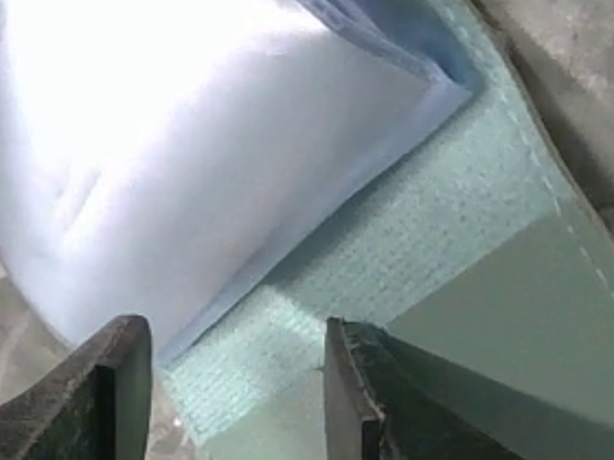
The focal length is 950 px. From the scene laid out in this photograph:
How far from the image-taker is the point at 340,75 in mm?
123

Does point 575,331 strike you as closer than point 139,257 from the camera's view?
Yes

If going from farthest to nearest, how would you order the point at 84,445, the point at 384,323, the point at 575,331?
the point at 384,323 > the point at 575,331 > the point at 84,445

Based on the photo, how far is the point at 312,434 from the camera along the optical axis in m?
0.17

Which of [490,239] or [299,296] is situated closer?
[490,239]

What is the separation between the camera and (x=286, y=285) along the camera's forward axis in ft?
0.52

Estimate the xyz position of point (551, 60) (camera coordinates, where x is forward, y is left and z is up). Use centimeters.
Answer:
(11.4, -2.9, 2.0)

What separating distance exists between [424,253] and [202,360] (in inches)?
2.40

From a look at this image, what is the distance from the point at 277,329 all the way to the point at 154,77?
50mm

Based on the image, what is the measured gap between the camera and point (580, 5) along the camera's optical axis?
0.358ft

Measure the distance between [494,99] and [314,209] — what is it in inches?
1.32

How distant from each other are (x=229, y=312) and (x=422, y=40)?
0.220ft

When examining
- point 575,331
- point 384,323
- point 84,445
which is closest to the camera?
point 84,445

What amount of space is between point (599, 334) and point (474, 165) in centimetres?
2.7

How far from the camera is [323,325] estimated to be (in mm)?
156

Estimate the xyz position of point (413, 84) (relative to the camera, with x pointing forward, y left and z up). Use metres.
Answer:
(0.122, -0.013, 0.019)

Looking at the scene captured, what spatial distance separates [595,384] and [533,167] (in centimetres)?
3.0

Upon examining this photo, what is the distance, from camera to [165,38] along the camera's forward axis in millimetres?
133

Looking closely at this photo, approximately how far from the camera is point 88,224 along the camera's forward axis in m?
0.16

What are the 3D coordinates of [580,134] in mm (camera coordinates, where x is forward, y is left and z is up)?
(115, -33, 11)

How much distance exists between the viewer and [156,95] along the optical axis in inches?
5.38

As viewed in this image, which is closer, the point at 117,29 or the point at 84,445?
the point at 84,445

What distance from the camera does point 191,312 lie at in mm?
165
